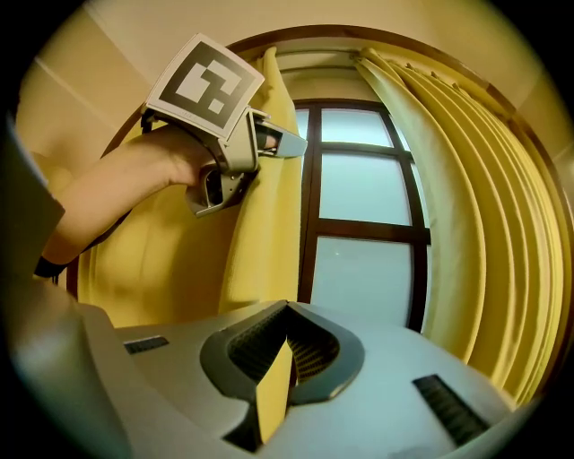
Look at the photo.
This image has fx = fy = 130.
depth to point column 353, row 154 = 317 millimetres
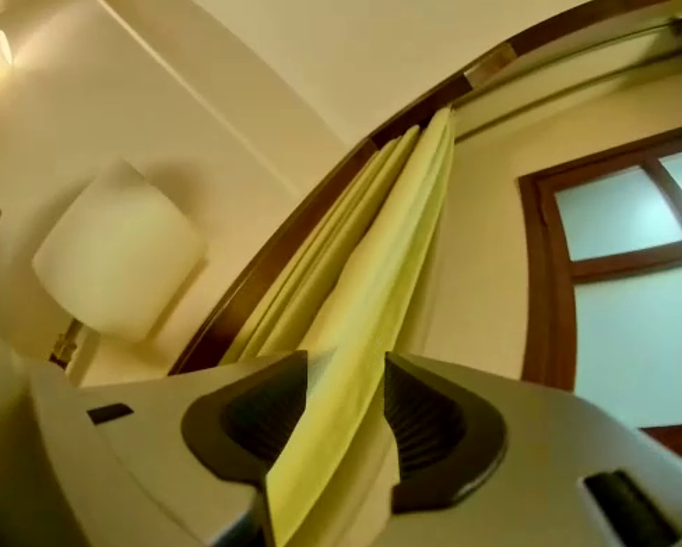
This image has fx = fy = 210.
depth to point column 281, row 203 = 1005 millimetres
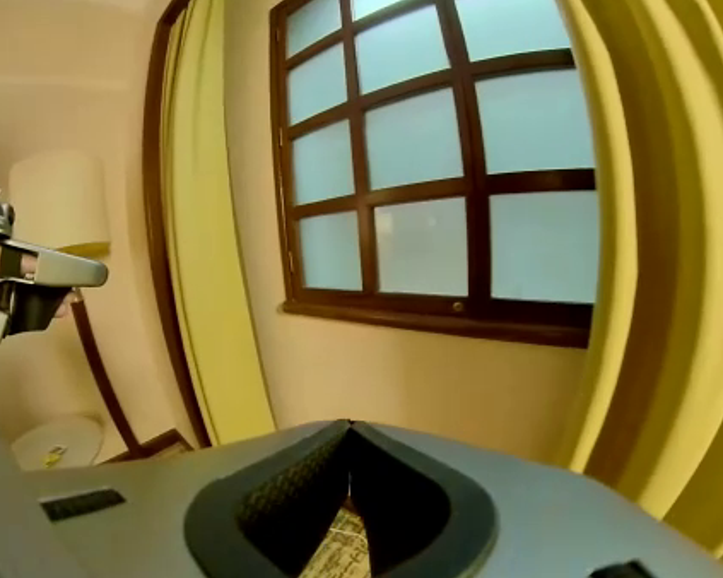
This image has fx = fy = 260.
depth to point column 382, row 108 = 556 millimetres
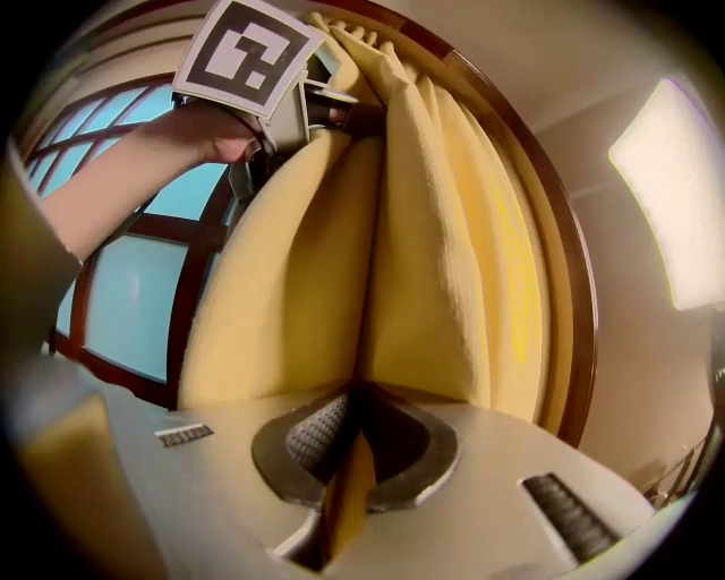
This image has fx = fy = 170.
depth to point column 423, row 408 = 69 millimetres
